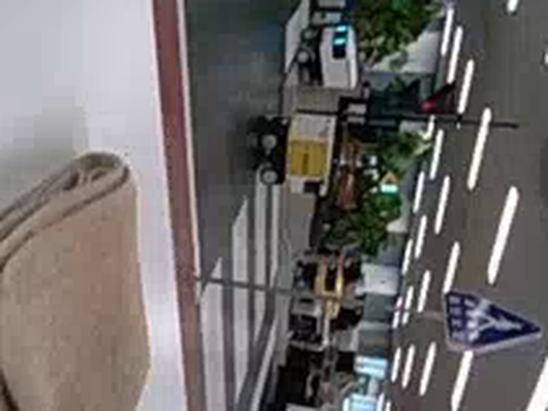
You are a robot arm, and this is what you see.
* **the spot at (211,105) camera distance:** 399.4 cm
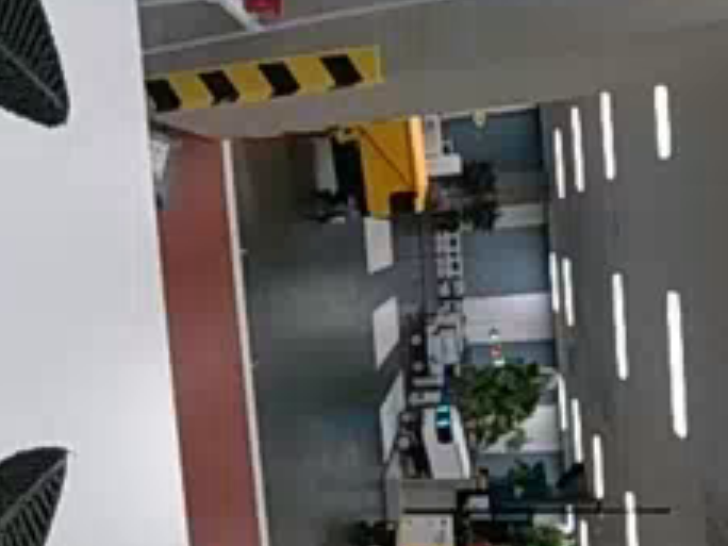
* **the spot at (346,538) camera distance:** 495.7 cm
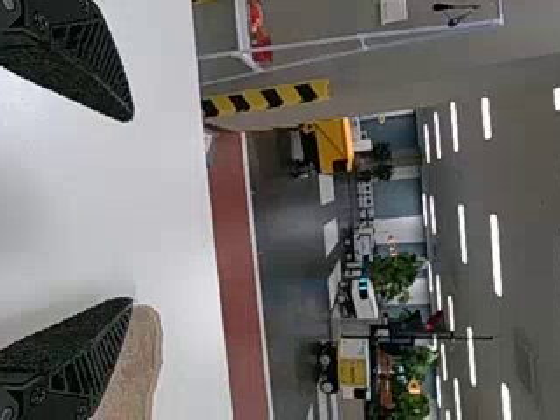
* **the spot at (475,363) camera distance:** 750.8 cm
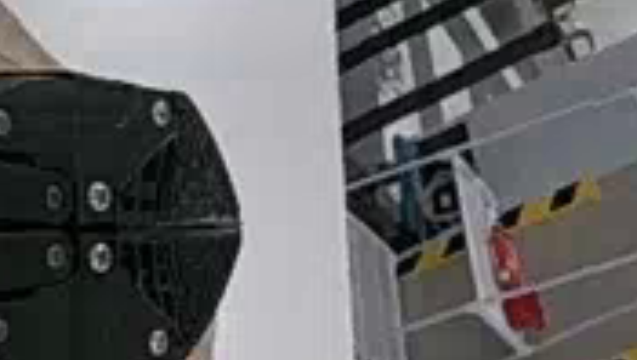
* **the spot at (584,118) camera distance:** 251.4 cm
